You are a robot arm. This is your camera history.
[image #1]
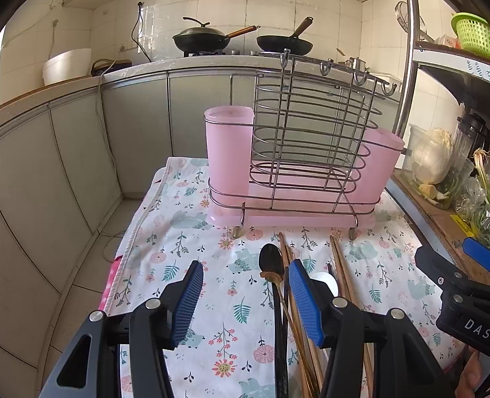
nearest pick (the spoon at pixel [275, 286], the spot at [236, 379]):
spot at [236, 379]
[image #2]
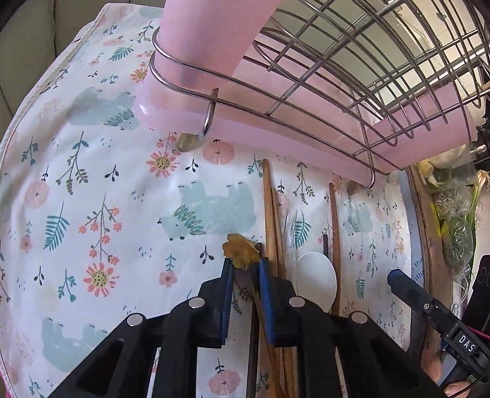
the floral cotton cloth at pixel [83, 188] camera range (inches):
3.9
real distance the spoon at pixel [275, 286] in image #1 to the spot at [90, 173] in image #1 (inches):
39.3
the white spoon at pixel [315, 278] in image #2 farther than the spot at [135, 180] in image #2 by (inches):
1.1
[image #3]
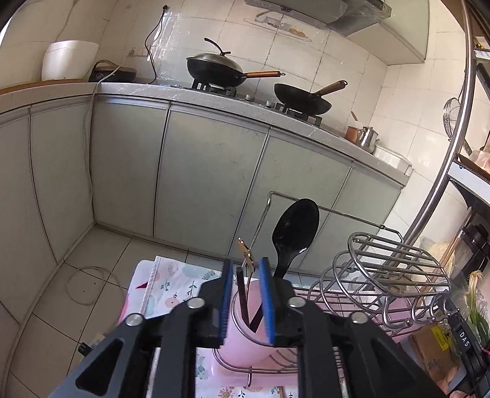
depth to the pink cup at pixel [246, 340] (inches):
5.2
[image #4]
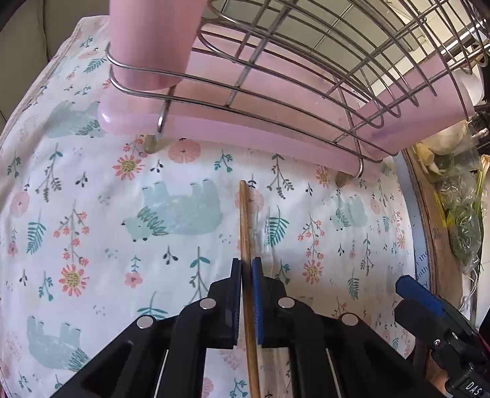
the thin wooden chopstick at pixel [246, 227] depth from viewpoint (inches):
5.4
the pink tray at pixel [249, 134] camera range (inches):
5.3
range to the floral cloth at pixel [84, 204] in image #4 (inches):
4.1
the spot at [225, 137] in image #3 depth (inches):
29.9
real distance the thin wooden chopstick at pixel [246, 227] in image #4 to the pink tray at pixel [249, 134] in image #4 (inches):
2.5
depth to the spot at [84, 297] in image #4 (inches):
3.4
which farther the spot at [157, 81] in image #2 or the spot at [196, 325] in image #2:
spot at [157, 81] in image #2
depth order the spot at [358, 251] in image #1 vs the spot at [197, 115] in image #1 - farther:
spot at [197, 115] in image #1
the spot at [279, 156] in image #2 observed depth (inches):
6.8
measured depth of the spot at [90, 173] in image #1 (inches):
30.8
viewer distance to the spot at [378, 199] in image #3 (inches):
34.8
